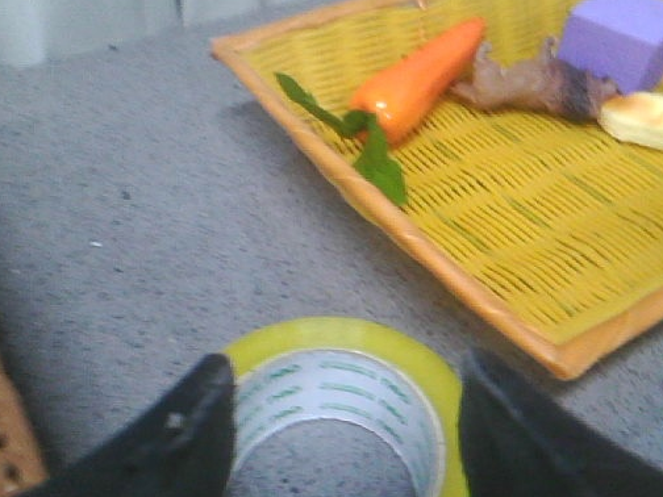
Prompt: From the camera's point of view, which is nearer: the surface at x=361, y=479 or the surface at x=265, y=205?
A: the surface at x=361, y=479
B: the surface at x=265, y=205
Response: A

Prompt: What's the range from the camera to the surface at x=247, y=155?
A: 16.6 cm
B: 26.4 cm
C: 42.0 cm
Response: C

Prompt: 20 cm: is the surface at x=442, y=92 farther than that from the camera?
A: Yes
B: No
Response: A

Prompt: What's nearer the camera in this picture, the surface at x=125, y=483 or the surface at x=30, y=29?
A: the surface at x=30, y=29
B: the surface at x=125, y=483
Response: B

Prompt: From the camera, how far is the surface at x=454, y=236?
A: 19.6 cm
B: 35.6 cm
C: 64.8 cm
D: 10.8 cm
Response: B

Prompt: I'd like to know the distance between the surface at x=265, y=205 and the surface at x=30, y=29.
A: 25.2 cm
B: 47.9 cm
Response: A

